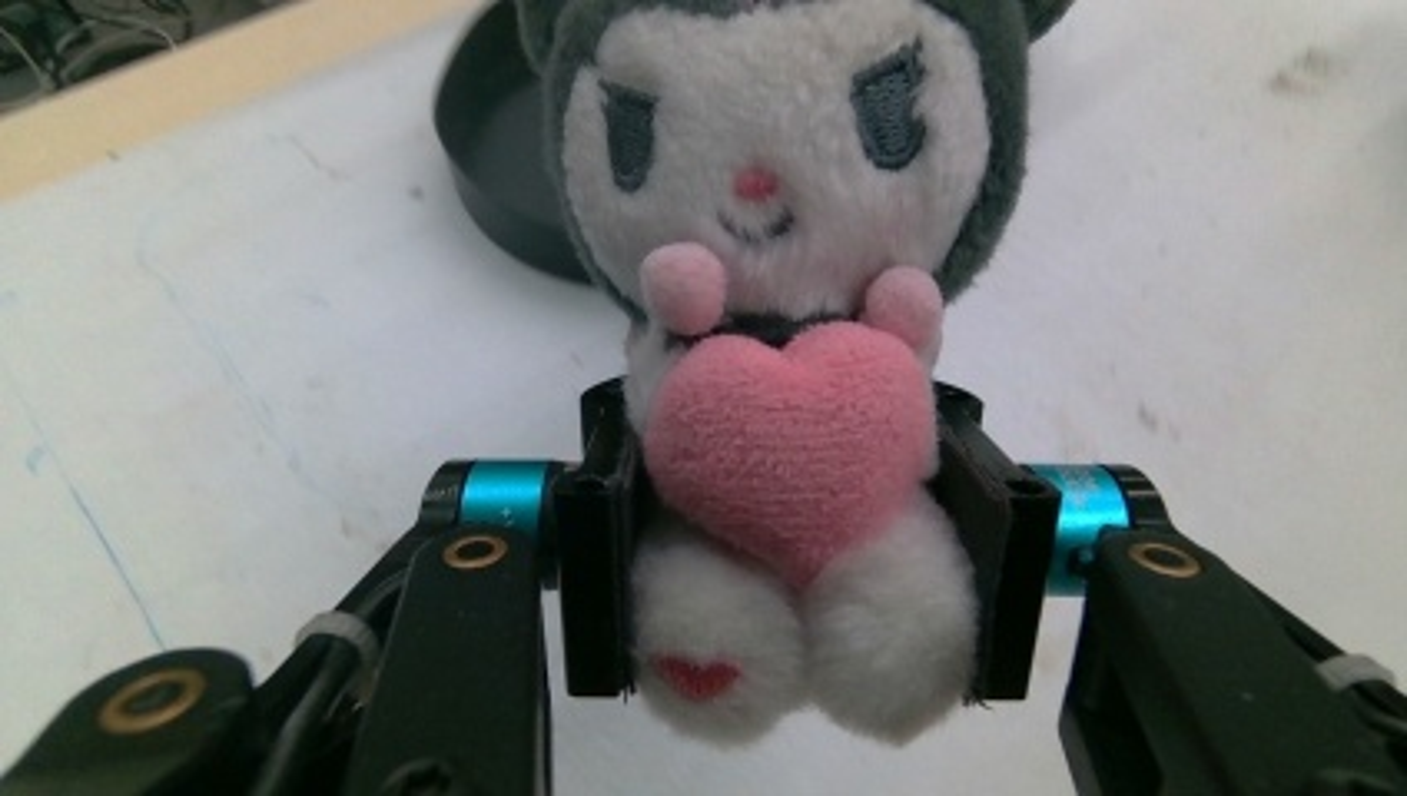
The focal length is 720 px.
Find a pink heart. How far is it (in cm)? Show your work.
Pixel: (794, 432)
Endpoints: (707, 533), (876, 333)
Apparent span = sqrt((876 - 707)^2 + (533 - 333)^2) = 262 px
Actual span: about 2.9 cm
Distance = focal length * actual span / apparent span = 720 * 2.9 / 262 = 8.0 cm
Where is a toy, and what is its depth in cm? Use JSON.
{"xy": [788, 140], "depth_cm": 7.8}
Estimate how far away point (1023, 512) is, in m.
0.075
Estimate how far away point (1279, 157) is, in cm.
31.9
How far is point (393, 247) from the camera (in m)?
0.261
